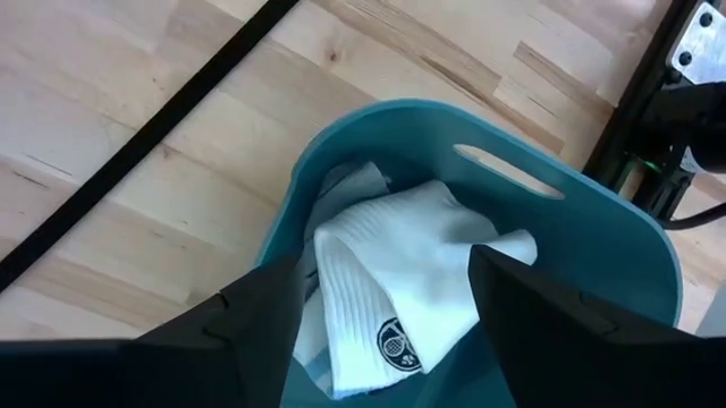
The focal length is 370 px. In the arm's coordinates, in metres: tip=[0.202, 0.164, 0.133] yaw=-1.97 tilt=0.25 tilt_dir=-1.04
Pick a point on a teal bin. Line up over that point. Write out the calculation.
Teal bin: pixel (590, 227)
Going straight down, the gripper lands at: (357, 218)
Error right in the picture ~ 0.117 m
Error up in the picture ~ -0.004 m
Picture right, in the arm's axes = (cos(yaw), sin(yaw)) = (cos(-1.97), sin(-1.97)) = (-0.389, -0.921)
Picture up, in the arm's axes = (-sin(yaw), cos(yaw)) = (0.921, -0.389)
Move = error right * picture right + error up * picture up = 0.117 * (-0.389, -0.921) + (-0.004) * (0.921, -0.389) = (-0.049, -0.106) m
New position = tip + move = (0.202, 0.164) + (-0.049, -0.106) = (0.153, 0.058) m
Distance to move = sqrt((-0.049)**2 + (-0.106)**2) = 0.117 m
Lined up to begin with (within 0.02 m)? 0.117 >= 0.02, so no
